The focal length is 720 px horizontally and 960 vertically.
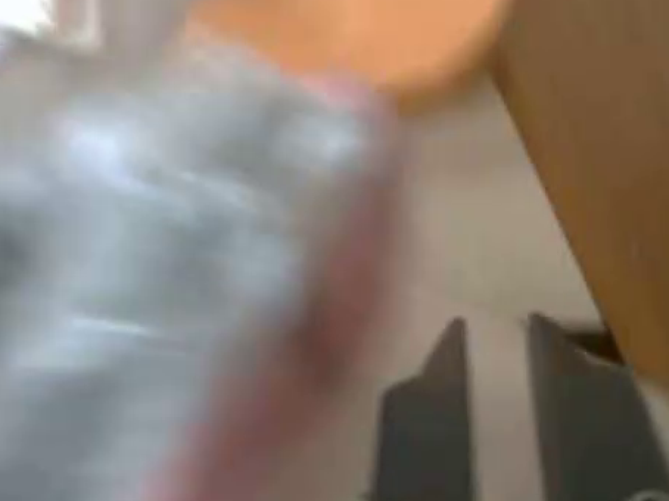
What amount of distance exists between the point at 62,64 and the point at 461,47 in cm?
45.7

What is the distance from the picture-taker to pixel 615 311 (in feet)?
1.289

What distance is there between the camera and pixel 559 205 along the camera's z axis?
36.8 centimetres

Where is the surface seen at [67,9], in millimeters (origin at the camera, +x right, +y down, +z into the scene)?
(-224, -154, 665)

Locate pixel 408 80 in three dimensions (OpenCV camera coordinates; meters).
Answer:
(0.036, -0.060, 0.340)

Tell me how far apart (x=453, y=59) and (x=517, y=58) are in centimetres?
3.2

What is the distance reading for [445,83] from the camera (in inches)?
12.79

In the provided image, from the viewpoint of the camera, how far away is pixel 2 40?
0.654 meters

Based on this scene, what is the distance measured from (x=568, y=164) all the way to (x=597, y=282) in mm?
62

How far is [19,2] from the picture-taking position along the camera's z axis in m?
0.658

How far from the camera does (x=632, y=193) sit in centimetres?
41.0

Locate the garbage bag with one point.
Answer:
[108, 352]

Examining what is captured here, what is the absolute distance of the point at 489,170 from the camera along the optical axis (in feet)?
1.232

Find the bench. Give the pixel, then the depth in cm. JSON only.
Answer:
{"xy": [622, 56], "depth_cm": 40.5}

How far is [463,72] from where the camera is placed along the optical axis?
1.050 ft
